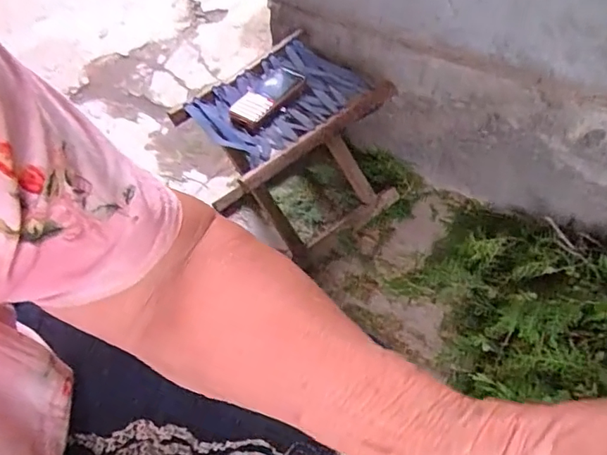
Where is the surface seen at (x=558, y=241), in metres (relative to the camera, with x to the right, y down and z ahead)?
(0.367, 0.020, 0.758)

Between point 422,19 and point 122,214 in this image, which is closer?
point 122,214

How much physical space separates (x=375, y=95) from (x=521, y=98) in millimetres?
202

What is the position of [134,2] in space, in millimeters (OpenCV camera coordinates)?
(-471, -626, 1466)

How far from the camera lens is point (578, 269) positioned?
73.7cm

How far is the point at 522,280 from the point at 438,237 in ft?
0.55

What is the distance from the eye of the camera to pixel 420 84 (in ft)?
2.68

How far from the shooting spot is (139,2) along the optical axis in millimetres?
1460

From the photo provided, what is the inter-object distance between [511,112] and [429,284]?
0.29 metres

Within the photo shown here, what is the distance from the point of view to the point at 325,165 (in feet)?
3.17

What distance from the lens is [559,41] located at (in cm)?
66.2

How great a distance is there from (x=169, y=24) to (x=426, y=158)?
82.5 centimetres

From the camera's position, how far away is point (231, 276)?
28.7cm

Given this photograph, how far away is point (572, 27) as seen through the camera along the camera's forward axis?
2.118ft

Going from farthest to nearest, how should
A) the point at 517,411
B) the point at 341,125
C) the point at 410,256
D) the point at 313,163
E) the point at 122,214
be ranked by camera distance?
1. the point at 313,163
2. the point at 410,256
3. the point at 341,125
4. the point at 122,214
5. the point at 517,411

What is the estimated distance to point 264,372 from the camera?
0.871ft

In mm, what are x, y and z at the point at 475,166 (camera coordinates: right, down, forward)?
(281, -99, 860)

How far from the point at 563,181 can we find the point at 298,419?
2.161 ft

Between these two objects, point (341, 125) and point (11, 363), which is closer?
point (11, 363)

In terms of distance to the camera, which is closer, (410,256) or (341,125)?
(341,125)

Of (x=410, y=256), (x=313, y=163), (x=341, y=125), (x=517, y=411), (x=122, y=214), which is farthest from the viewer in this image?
(x=313, y=163)

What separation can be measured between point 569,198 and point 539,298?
0.582 ft

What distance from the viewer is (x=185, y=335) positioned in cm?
27.6
